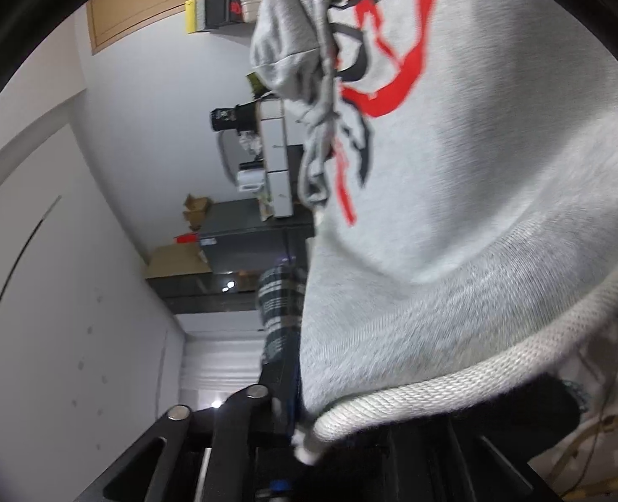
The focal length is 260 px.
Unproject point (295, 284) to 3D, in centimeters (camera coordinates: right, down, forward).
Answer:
(-2.9, 7.1, 54.4)

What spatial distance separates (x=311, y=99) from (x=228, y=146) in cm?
185.4

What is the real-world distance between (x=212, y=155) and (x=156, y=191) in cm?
70.5

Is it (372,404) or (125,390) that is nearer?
(372,404)

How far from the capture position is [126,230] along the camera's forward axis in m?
2.370

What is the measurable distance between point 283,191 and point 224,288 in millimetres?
1346

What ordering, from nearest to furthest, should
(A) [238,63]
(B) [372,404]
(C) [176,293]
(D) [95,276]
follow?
(B) [372,404]
(A) [238,63]
(D) [95,276]
(C) [176,293]

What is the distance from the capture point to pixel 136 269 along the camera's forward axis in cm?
241.6

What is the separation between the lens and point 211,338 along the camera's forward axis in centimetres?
322.7

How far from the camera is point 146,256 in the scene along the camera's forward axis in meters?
2.647

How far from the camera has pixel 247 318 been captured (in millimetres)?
2980

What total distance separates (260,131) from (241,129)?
139 millimetres

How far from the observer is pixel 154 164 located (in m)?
1.924

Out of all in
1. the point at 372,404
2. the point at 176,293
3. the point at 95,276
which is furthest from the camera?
the point at 176,293

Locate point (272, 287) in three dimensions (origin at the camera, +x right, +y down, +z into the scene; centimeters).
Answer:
(-7.9, 7.6, 54.1)

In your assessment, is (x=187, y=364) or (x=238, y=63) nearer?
(x=238, y=63)

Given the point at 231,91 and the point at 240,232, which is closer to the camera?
the point at 231,91

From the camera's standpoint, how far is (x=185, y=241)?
232.1 centimetres

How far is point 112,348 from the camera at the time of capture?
1.800 metres

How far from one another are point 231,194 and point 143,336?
1.841 meters

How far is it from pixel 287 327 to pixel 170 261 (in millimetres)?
2486

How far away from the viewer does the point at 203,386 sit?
2.830m

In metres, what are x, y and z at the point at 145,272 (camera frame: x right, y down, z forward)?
(-1.914, 0.216, 2.573)
